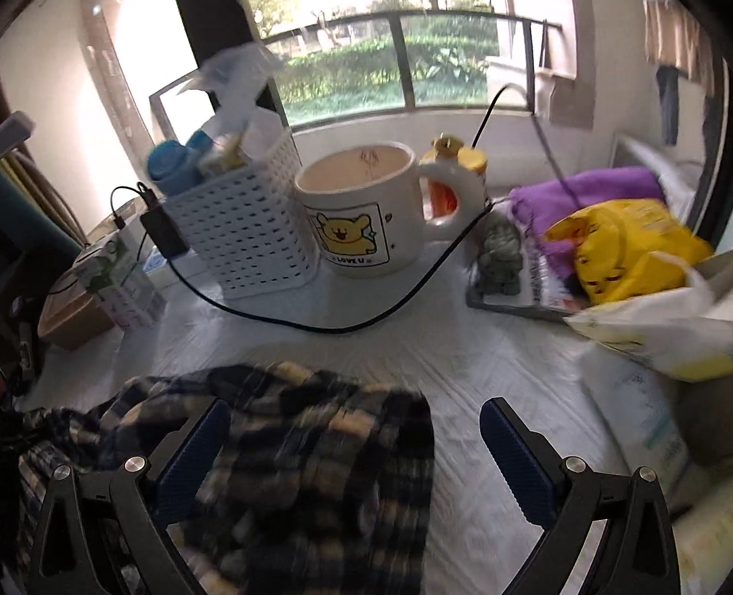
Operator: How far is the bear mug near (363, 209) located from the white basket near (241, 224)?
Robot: 8.9 cm
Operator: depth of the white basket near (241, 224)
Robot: 20.2 cm
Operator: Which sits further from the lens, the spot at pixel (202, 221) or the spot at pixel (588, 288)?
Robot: The spot at pixel (202, 221)
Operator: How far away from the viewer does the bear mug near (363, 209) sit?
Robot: 19.5 cm
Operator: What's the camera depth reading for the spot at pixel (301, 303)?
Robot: 23.7 cm
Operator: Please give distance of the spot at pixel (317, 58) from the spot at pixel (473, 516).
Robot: 191.5 cm
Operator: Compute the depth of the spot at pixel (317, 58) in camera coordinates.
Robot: 129.0 cm
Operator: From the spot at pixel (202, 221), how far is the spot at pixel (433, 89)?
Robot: 178.8 cm
